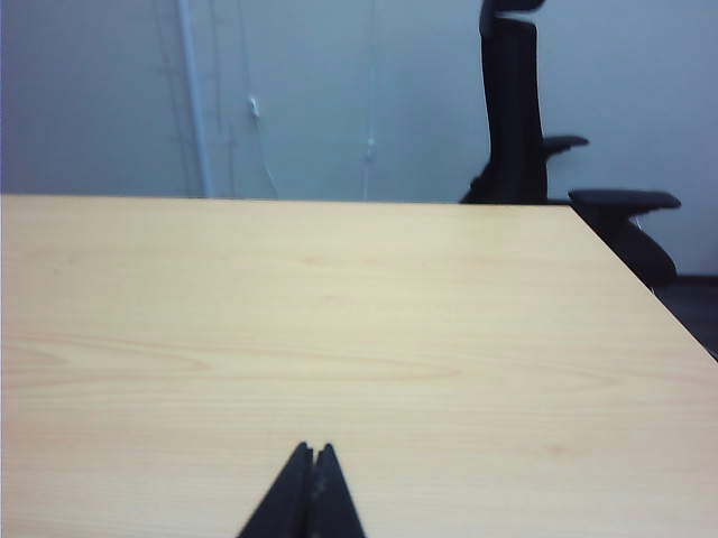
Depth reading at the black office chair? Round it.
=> 133 cm
